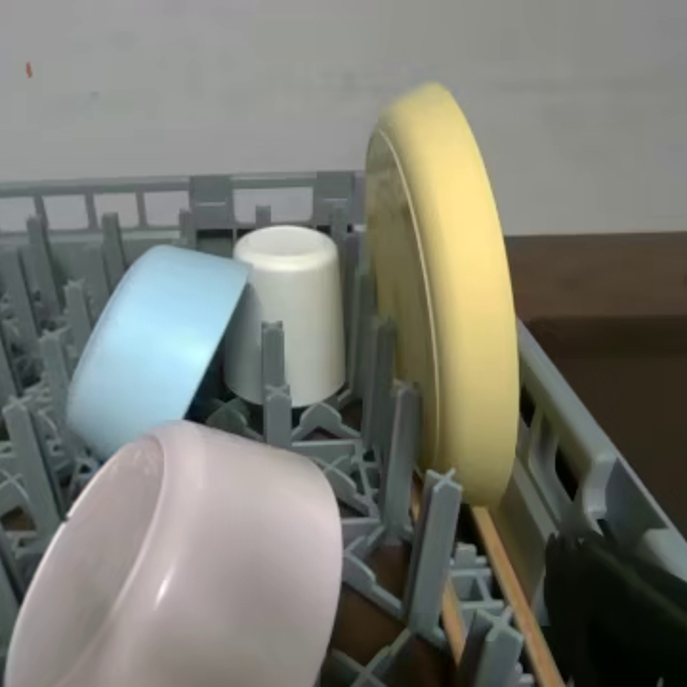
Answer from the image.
Question: Along its longest axis, how long is the blue bowl (centimetres)?
Answer: I'd put the blue bowl at 10.0 centimeters.

Question: How wide do my fingers need to spread to hold the blue bowl (centimetres)?
Answer: That'd be about 5.0 centimeters.

Question: Please report the distance between the lens and the blue bowl. Report lengths in centimetres.
Answer: The blue bowl sits about 25.4 centimeters away.

